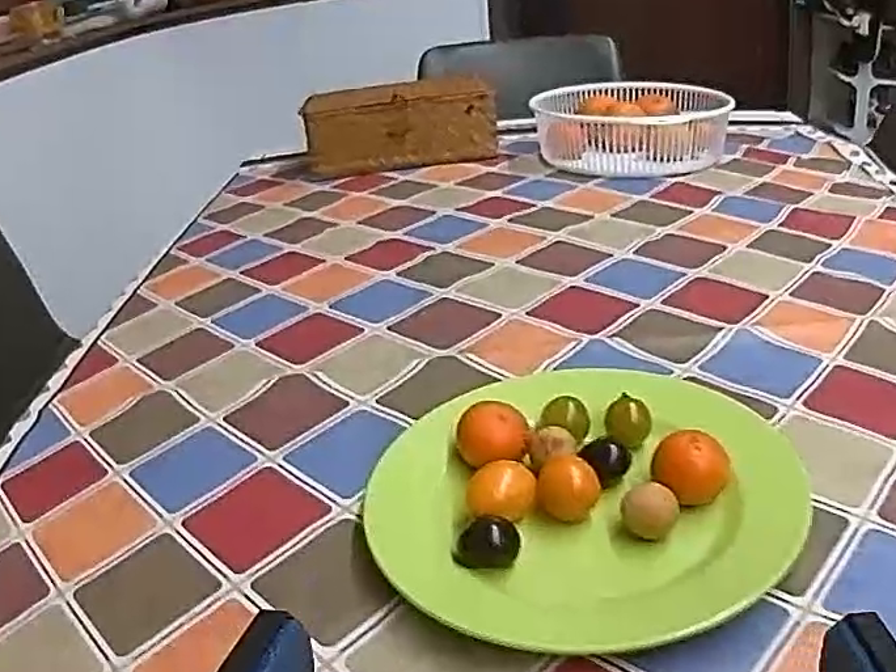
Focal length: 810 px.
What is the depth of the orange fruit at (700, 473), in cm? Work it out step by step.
True size ≈ 3.9 cm
Edge pixels: (663, 439), (721, 492)
Size in pixels = √((721 - 663)² + (492 - 439)²) = 79 px
Distance from the camera = focal length · true size / size in pixels = 810 · 3.9 / 79 = 40.0 cm
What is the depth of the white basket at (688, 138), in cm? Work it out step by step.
True size ≈ 23.1 cm
Edge pixels: (537, 129), (726, 129)
Size in pixels = 726 - 537 = 189 px
Distance from the camera = focal length · true size / size in pixels = 810 · 23.1 / 189 = 99.0 cm
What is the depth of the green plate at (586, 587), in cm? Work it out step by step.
True size ≈ 21.8 cm
Edge pixels: (363, 512), (810, 512)
Size in pixels = 810 - 363 = 447 px
Distance from the camera = focal length · true size / size in pixels = 810 · 21.8 / 447 = 39.5 cm
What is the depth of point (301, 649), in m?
0.119
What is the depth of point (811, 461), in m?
0.440
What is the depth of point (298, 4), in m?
1.761
